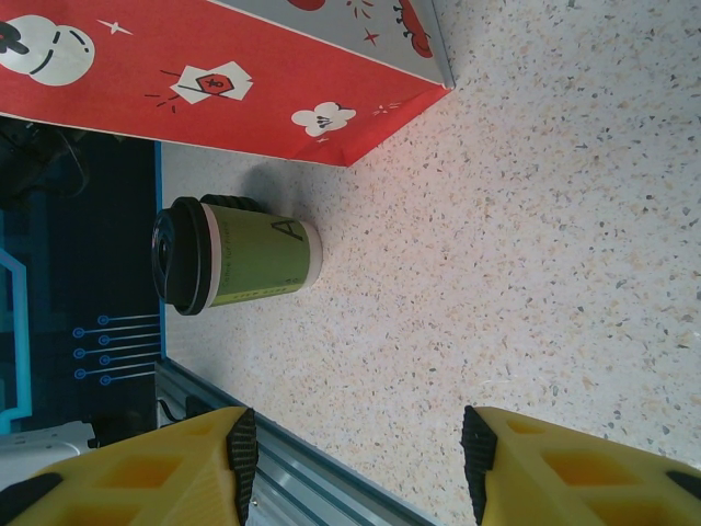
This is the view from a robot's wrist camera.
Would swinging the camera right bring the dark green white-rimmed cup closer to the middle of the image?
no
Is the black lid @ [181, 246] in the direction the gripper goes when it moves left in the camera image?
yes
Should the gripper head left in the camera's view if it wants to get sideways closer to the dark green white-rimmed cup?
yes
